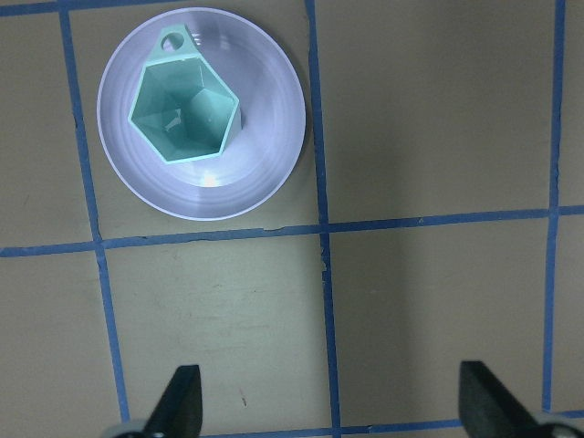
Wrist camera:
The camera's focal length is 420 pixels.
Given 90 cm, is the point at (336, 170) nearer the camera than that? yes
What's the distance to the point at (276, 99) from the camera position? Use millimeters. approximately 416 mm
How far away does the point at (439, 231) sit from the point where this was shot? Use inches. approximately 17.6 in
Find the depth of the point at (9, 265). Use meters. approximately 0.457 m
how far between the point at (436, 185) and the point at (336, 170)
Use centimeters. approximately 10.5 cm
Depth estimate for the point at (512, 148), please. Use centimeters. approximately 43.2 cm
